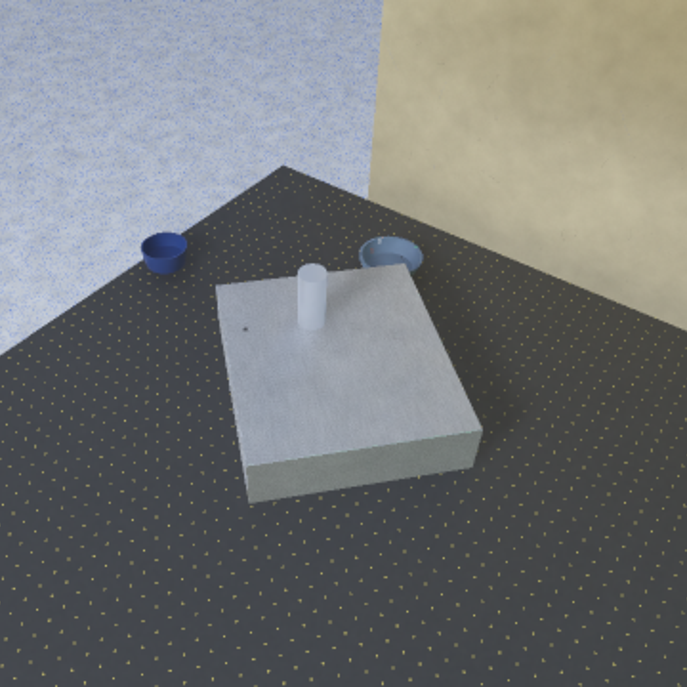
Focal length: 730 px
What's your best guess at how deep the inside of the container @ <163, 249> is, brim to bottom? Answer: 0.6 in.
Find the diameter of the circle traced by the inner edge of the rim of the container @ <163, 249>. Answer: 1.8 in.
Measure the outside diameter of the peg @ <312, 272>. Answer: 1.0 in.
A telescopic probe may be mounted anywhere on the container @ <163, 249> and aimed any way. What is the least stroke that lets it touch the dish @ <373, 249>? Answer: 7.2 in.
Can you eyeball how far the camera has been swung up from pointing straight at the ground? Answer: 46°.
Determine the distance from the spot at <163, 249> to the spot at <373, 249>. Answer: 9.0 in.
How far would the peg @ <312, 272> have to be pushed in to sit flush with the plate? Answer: 2.2 in.
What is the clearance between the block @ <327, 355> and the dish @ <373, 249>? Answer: 0.8 in.
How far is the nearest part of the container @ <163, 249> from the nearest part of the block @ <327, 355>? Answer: 3.7 in.
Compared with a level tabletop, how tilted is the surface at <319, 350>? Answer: 0°.
